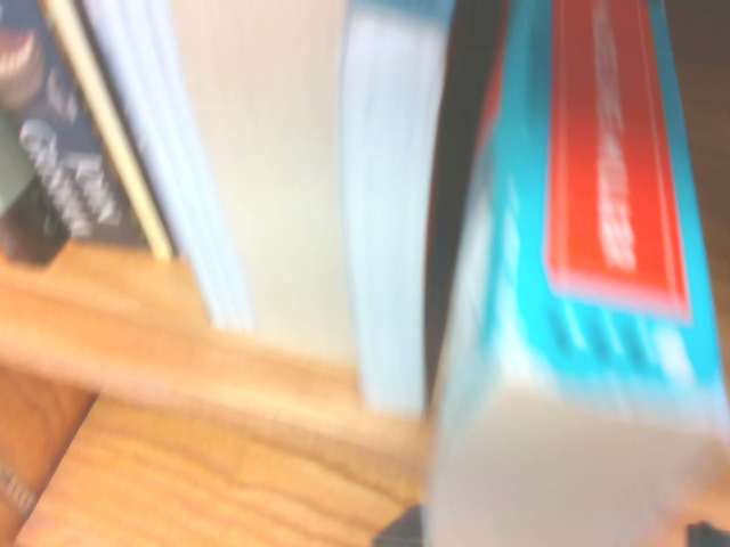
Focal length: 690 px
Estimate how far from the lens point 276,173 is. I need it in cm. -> roughly 15.9 centimeters
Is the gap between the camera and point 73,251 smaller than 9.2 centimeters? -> no
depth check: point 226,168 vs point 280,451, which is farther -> point 280,451
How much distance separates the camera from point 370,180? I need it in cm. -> roughly 13.7 centimeters
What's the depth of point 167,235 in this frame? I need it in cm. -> roughly 22.0 centimeters
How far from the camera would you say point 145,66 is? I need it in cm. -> roughly 15.0 centimeters
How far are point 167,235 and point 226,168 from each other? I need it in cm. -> roughly 6.6 centimeters
